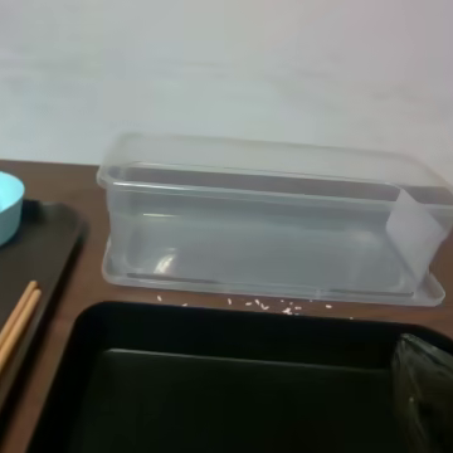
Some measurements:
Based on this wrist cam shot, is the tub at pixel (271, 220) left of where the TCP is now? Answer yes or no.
no
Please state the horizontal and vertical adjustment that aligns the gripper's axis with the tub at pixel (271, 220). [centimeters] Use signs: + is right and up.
(8.1, -8.0)
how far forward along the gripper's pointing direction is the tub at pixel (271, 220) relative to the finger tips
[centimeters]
27.0
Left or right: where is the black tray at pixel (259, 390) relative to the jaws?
right
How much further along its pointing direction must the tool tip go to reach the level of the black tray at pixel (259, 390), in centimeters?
14.2
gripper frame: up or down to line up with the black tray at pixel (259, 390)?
down
